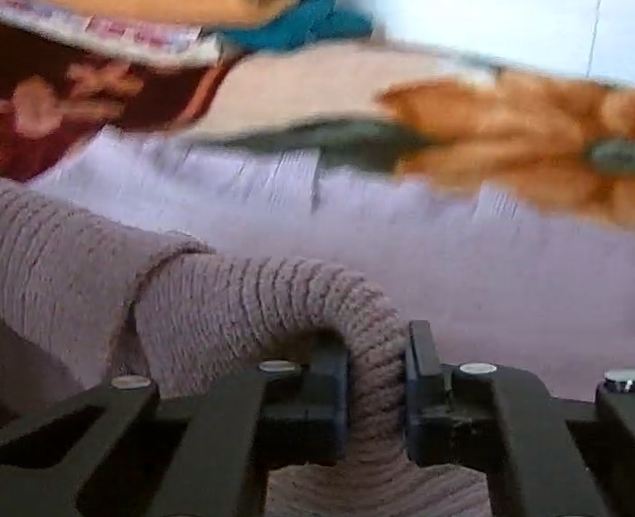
Question: Checking: how far is the spot at pixel (343, 348) from my camera right now (cm)?
Answer: 13

Question: Which one is more distant from the lens: the spot at pixel (129, 326) or the spot at pixel (305, 34)?
Answer: spot at pixel (305, 34)

Question: Depth-wise, how much farther is the spot at pixel (563, 52) than the spot at pixel (1, 77) (cm)?
Answer: 20

Question: At what distance from the camera does the spot at pixel (551, 52) appear (cm)?
Answer: 89

Question: Is the spot at pixel (95, 318) less than 35 cm from the camera? (yes/no)
Answer: yes

Question: How far apart are the spot at pixel (1, 77) and the spot at pixel (305, 34) in real space, point to point (cm)?
Answer: 37

